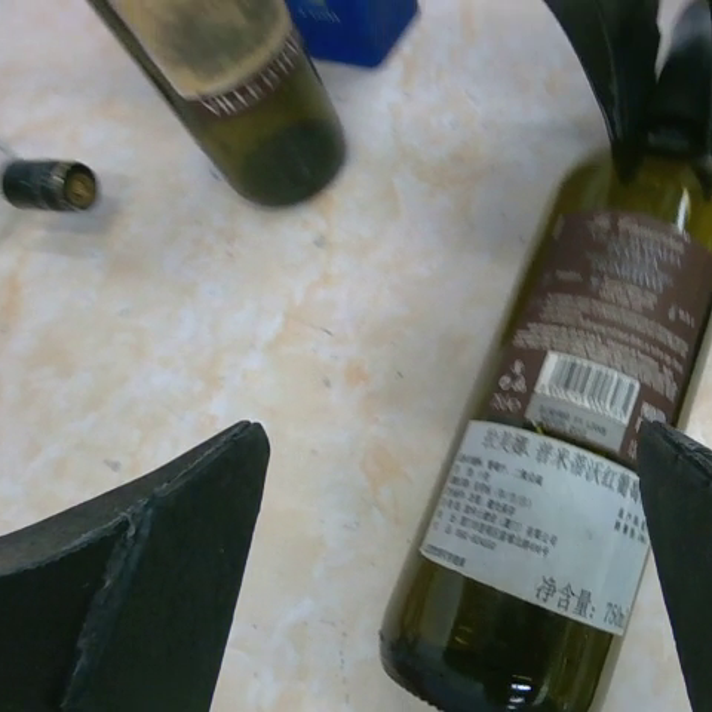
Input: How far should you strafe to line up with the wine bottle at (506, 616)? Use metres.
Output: 0.016 m to the right
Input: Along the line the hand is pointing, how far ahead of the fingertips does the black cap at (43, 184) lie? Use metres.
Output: About 0.219 m
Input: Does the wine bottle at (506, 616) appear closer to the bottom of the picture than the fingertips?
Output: Yes
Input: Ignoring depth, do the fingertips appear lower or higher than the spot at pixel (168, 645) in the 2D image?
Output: Higher
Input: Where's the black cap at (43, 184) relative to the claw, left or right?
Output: Left
